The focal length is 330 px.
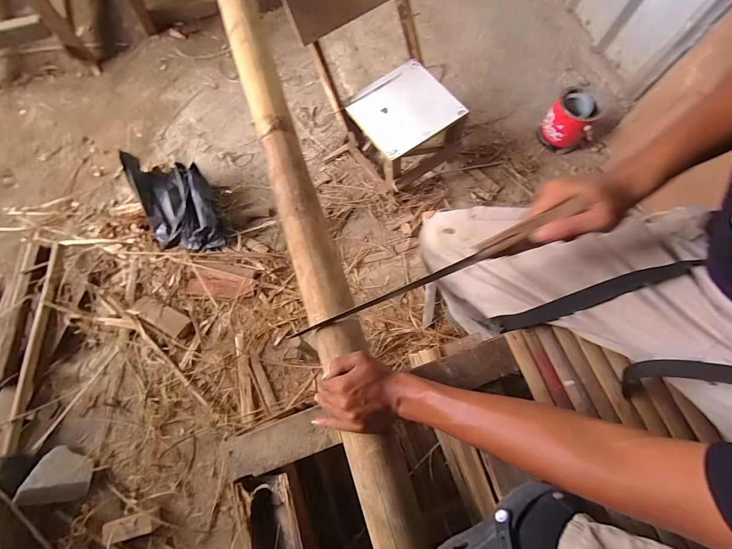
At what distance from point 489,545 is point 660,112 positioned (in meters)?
1.268

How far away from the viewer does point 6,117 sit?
1229mm

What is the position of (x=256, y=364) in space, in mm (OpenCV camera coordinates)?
(-311, 257, 947)

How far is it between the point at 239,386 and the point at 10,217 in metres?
0.992

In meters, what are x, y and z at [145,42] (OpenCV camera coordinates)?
(-0.898, -0.941, 1.356)

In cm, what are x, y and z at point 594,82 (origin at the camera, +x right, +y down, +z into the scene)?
(92.1, -77.8, 134.8)

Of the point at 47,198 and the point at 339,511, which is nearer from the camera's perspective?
the point at 339,511

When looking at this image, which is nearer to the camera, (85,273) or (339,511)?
(339,511)

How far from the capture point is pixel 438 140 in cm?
116.6

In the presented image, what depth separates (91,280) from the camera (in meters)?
1.032

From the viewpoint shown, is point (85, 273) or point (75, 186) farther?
point (75, 186)

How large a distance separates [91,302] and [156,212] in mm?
329

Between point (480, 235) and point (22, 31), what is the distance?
1751mm

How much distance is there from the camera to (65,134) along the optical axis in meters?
1.217

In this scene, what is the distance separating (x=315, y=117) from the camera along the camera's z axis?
4.247 ft

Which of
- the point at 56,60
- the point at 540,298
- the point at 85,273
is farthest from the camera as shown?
the point at 56,60

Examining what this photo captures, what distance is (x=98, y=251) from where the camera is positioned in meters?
1.068

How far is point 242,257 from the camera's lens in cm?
106.5

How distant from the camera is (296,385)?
36.96 inches

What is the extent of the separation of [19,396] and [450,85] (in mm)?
1683

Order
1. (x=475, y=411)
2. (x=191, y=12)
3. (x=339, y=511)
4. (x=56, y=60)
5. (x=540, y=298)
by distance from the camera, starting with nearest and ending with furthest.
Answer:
(x=475, y=411) → (x=540, y=298) → (x=339, y=511) → (x=56, y=60) → (x=191, y=12)

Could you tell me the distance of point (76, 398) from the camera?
35.46 inches

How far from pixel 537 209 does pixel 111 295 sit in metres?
1.174
